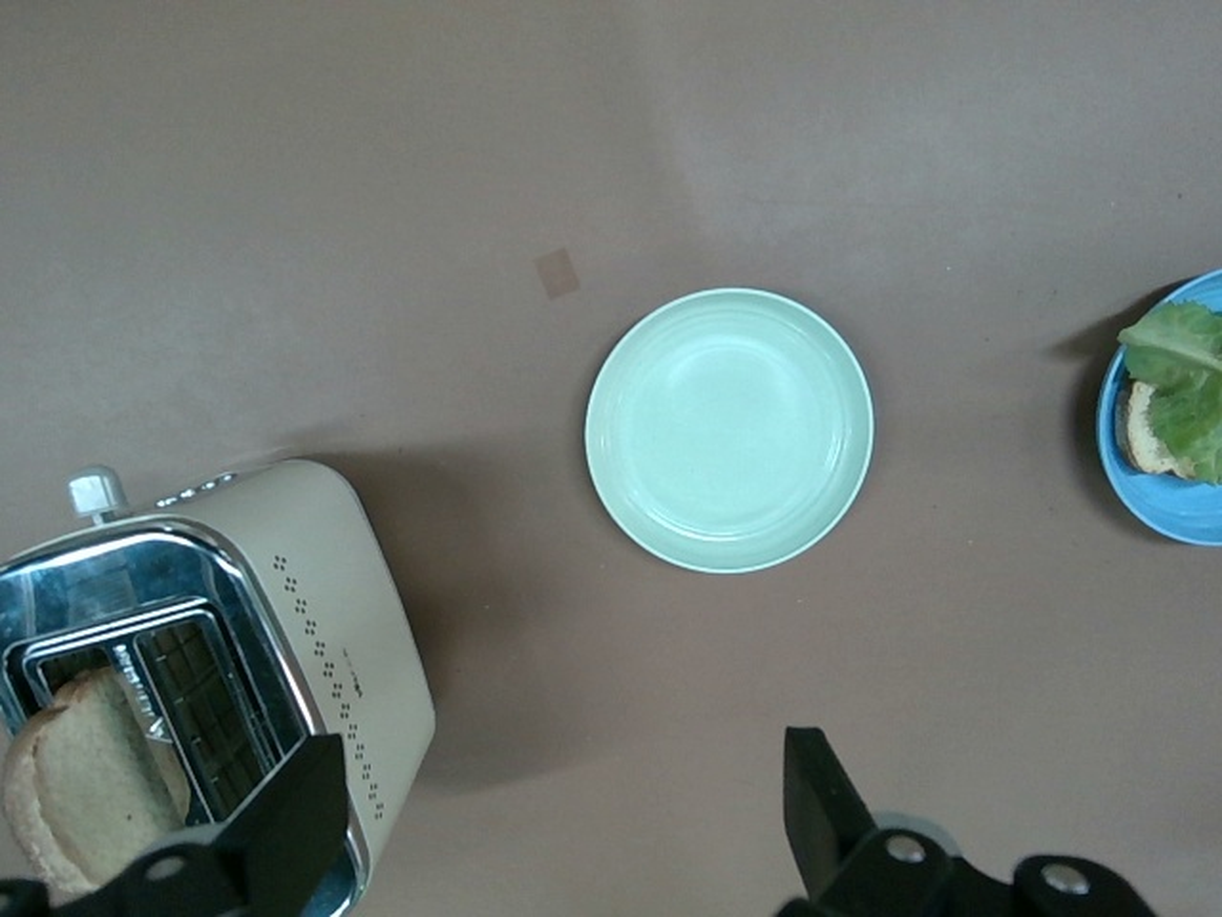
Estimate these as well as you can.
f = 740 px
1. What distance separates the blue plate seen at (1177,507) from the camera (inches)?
It's 21.1 in away.
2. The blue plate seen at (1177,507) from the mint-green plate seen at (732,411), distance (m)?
About 0.336 m apart.
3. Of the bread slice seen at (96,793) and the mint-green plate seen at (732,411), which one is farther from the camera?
The farther one is the mint-green plate.
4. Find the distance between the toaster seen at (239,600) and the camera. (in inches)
Around 14.4 in.
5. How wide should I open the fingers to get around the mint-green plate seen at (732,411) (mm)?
The mint-green plate seen at (732,411): about 199 mm.
